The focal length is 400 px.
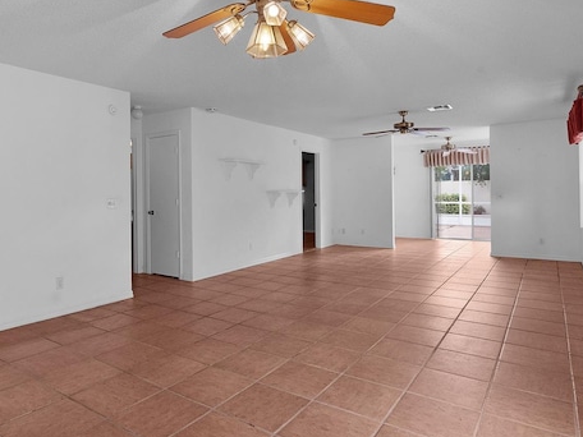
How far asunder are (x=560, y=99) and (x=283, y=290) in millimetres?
4475

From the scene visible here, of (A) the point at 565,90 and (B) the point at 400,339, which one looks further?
(A) the point at 565,90

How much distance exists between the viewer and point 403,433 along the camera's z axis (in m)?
2.10

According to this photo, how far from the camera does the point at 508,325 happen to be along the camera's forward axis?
382cm

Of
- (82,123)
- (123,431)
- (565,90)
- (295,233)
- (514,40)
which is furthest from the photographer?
(295,233)

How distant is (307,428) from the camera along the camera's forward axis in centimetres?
211

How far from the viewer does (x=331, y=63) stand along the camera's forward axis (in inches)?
147

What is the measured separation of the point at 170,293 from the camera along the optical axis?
4.87 meters

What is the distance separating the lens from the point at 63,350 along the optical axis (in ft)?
9.98

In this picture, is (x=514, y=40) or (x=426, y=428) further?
(x=514, y=40)

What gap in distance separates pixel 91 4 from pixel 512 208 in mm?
7488

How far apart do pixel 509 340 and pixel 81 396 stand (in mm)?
3196

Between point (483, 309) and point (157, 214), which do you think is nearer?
point (483, 309)

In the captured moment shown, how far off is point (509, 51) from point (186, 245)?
14.1ft

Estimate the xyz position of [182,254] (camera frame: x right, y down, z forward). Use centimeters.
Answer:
(-156, 51, 560)

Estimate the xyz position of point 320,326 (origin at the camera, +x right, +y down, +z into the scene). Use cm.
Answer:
(25, 97, 371)

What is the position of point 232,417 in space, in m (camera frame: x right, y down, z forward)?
(-0.33, 1.08, 2.20)

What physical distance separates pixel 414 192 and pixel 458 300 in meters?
6.55

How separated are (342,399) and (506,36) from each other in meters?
2.97

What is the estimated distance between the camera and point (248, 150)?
6.51 m

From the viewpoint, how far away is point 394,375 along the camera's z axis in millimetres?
2758

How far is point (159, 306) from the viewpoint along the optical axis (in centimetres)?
432

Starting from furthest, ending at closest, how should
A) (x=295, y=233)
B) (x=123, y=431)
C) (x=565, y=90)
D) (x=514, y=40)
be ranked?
(x=295, y=233) > (x=565, y=90) > (x=514, y=40) > (x=123, y=431)
